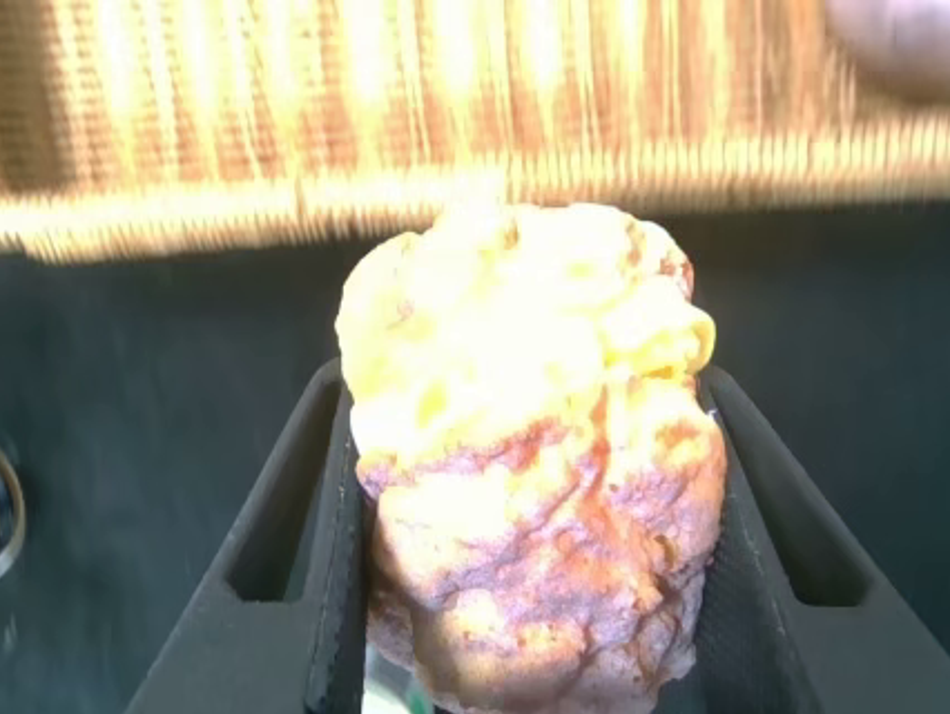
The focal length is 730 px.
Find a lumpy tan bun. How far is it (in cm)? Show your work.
Location: (522, 514)
Edge pixels: (365, 487), (724, 447)
Span in the image = √((724 − 365)² + (487 − 447)²) = 361 px
Actual span ≈ 4.6 cm
Depth = focal length × actual span ÷ span in the image = 730 × 4.6 ÷ 361 = 9.3 cm
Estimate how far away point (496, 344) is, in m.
0.091
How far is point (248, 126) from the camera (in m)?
0.246
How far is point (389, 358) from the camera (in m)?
0.095
